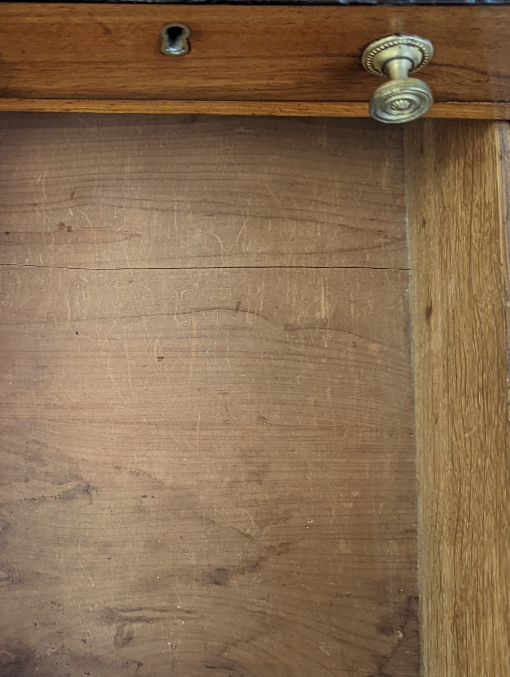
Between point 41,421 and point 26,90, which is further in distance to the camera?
point 41,421

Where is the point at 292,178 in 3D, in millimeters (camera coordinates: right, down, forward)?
(37, -162, 1003)

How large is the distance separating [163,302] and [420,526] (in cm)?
33

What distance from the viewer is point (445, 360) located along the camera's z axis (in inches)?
34.8

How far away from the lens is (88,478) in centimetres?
90

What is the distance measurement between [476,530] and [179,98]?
42 centimetres

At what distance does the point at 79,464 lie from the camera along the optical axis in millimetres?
906

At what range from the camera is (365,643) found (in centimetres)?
89

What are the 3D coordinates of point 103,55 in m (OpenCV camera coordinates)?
(-0.11, -0.21, 0.72)

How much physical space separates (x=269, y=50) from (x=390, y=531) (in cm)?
46

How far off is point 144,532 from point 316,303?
29 centimetres

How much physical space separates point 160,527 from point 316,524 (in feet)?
0.49

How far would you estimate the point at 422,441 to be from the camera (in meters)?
0.93

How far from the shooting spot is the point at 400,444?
3.09 feet

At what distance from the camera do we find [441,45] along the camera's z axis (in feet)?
2.38

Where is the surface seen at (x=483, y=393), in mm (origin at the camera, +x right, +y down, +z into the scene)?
(183, 46, 799)

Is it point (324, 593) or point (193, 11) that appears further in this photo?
point (324, 593)

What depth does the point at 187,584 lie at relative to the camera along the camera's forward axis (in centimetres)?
89

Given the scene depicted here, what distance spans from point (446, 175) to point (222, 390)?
0.29 metres

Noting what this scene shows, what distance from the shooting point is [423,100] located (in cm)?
73
